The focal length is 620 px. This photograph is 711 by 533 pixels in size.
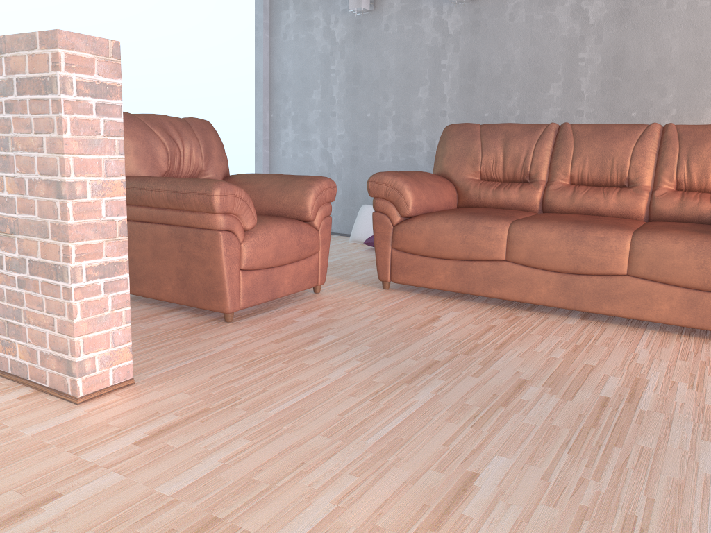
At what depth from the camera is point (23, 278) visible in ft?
6.17

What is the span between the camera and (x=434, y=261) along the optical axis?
326 cm

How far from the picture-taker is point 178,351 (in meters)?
2.32

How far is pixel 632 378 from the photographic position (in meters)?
2.18

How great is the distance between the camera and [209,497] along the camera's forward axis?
53.6 inches

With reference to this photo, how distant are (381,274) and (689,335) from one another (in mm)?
1534

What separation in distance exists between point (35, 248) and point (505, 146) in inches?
107

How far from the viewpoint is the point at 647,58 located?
4.15 m

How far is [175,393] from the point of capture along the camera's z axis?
1.92m

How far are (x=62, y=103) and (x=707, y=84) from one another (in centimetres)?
393

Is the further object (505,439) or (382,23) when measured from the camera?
(382,23)

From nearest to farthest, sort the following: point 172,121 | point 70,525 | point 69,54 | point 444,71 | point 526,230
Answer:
1. point 70,525
2. point 69,54
3. point 526,230
4. point 172,121
5. point 444,71

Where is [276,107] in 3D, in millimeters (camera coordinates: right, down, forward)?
(-739, -1488, 5774)

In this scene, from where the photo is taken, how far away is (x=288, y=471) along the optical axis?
4.86ft

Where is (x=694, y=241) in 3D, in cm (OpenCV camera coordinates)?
(145, -11, 263)

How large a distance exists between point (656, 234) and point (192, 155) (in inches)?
90.3

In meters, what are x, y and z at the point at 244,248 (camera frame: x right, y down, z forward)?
(-0.48, -0.08, 2.70)

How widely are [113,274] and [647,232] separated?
2.24m

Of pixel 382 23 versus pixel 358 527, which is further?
pixel 382 23

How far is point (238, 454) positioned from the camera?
156 cm

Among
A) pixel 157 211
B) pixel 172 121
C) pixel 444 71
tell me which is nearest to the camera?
pixel 157 211

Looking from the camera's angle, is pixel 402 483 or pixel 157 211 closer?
pixel 402 483

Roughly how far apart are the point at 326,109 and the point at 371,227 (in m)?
1.23
